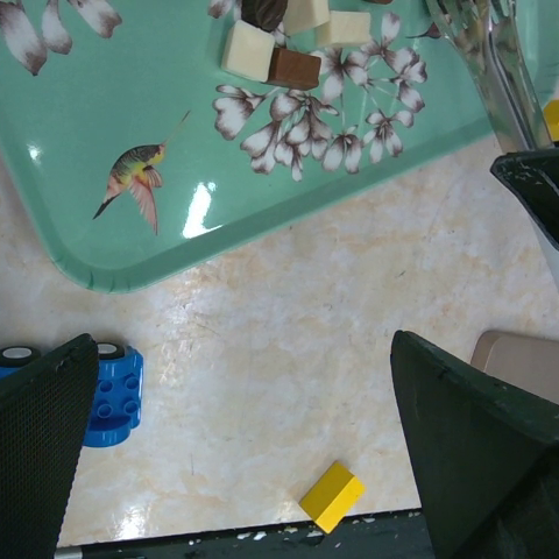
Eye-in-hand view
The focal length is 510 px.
(1) the yellow block at (327, 503), width
Answer in centimetres. Answer in JSON.
Solution: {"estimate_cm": 3.3}
(2) Please determine how far apart the yellow block at (327, 503) and the tray at (97, 78) are. Answer in centimetres. Answer in JSON.
Solution: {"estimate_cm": 36.1}
(3) What is the longest dimension of the yellow block at (327, 503) in centimetres? Answer in JSON.
Solution: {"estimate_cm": 5.0}
(4) Tell me the distance from the viewpoint to the tray at (97, 78). Answer in centimetres. Answer in JSON.
Solution: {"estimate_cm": 27.3}
